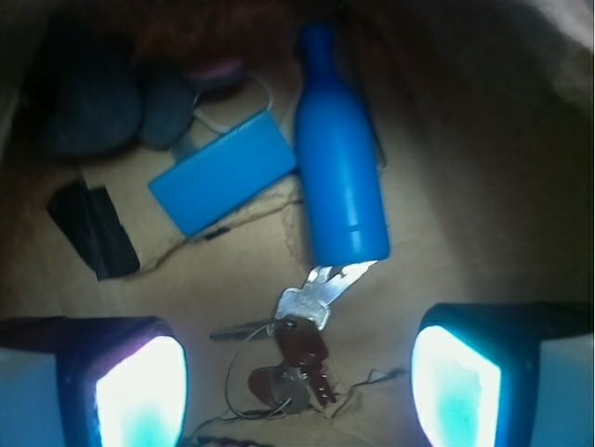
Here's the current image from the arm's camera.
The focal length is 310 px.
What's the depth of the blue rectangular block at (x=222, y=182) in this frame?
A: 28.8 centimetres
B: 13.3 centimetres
B
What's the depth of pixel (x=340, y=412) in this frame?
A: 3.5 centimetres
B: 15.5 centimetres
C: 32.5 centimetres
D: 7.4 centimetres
B
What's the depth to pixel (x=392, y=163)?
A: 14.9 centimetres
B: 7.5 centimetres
A
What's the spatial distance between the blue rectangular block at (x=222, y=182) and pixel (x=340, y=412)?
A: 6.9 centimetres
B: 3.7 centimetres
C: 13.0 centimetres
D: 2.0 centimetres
C
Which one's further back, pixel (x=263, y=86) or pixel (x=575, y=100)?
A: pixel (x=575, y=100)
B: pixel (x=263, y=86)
B
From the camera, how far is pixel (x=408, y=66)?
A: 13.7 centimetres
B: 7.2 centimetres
A
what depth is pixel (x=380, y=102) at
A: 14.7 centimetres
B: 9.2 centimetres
A
